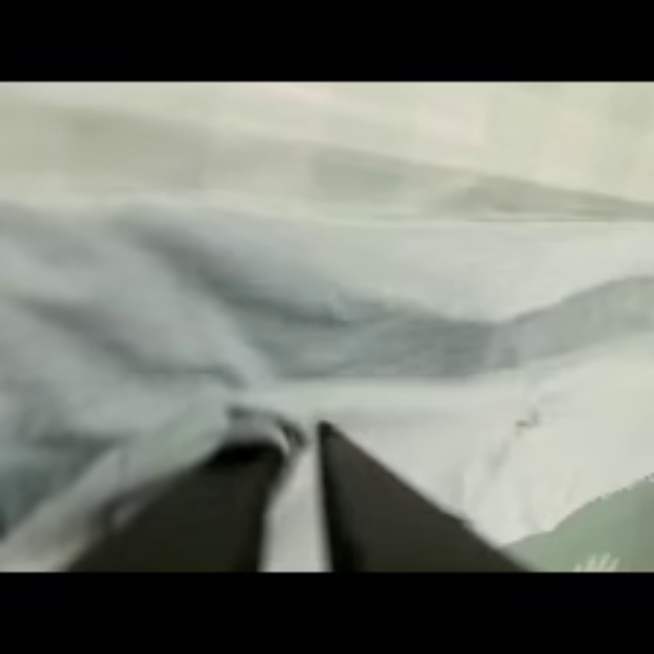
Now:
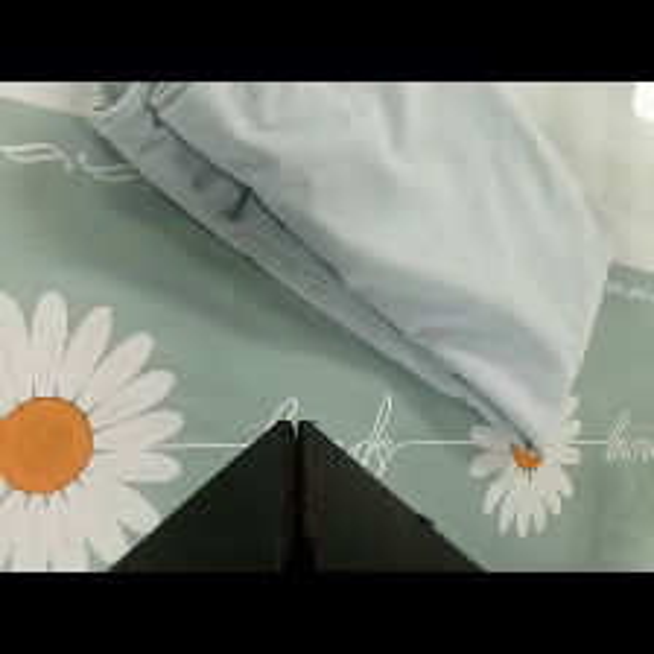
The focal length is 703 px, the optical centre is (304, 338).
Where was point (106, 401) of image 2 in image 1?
out of view
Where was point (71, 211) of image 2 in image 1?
out of view
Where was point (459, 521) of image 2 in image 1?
out of view
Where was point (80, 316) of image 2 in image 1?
out of view
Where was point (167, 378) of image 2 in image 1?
out of view
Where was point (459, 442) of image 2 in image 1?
out of view
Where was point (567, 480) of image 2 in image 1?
out of view
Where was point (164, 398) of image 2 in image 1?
out of view
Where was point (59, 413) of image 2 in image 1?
out of view
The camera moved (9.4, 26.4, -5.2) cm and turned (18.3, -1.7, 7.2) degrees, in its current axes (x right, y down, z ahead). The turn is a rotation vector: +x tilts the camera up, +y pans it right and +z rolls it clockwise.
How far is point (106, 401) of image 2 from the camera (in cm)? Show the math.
Match in image 1: out of view, so can't triangulate
Estimated depth ≈ 28.8 cm
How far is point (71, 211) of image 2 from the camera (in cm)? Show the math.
Match in image 1: out of view, so can't triangulate
Estimated depth ≈ 28.0 cm
